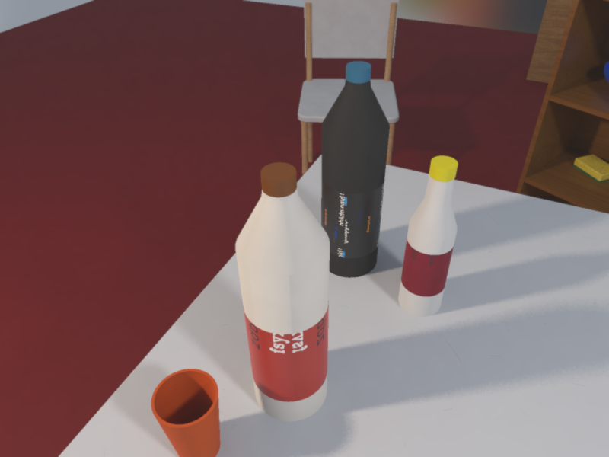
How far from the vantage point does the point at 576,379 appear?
2.024 ft

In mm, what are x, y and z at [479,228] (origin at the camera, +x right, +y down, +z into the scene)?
(298, -1, 851)

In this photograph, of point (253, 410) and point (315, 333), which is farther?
point (253, 410)

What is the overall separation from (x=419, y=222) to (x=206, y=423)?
33.4cm

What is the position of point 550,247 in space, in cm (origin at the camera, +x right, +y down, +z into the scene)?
(39.7, 3.1, 80.9)

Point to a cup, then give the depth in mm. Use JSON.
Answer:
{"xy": [186, 407], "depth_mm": 549}

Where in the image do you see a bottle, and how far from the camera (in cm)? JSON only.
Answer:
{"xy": [285, 298], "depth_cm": 45.3}

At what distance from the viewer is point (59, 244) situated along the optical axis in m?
2.24

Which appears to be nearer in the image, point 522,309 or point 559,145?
point 522,309

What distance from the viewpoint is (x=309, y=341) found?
1.644 ft

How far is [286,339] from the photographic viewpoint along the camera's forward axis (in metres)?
0.49

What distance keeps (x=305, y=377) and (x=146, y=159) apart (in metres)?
2.50

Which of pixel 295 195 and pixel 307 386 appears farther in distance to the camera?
pixel 307 386

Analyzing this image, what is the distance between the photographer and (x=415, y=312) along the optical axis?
0.70 meters

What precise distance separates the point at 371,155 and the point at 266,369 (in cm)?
29.0

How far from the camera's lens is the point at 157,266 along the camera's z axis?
211.7 cm

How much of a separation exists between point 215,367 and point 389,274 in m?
0.29

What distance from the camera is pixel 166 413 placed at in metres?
0.52

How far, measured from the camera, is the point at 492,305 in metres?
0.71
